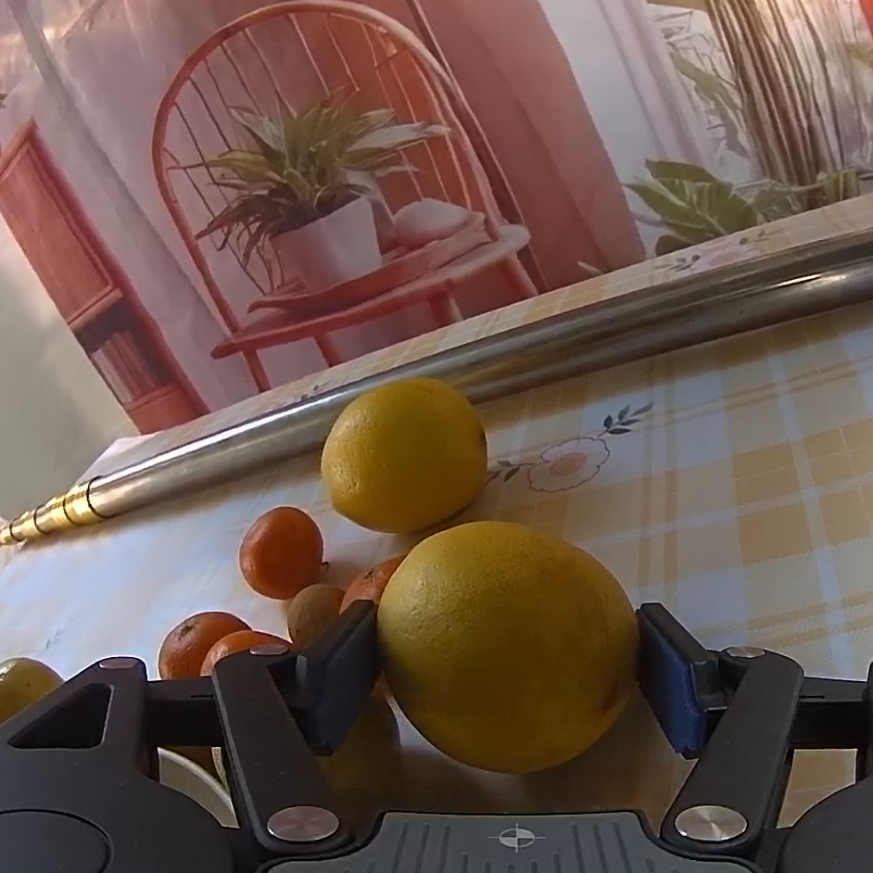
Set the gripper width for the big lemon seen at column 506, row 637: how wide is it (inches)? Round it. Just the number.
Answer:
2
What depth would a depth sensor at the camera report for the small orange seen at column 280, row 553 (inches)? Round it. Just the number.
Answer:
9
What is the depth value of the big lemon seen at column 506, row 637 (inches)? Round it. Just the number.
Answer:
4
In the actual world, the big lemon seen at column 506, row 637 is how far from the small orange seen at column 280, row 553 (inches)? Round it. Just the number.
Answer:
6
